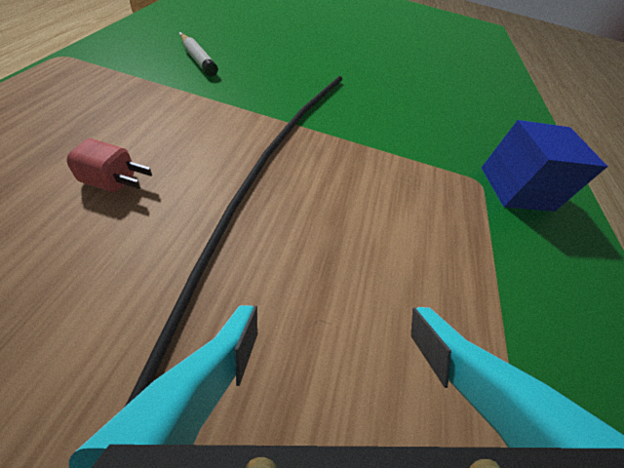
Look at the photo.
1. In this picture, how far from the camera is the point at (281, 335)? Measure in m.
0.158 meters.
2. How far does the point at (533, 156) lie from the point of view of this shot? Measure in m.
0.227 meters.
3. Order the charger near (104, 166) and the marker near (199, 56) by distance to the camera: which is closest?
The charger.
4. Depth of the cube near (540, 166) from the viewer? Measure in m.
0.220 meters.
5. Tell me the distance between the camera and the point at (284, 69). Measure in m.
0.339 meters.
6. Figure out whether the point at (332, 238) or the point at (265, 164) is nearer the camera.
The point at (332, 238).
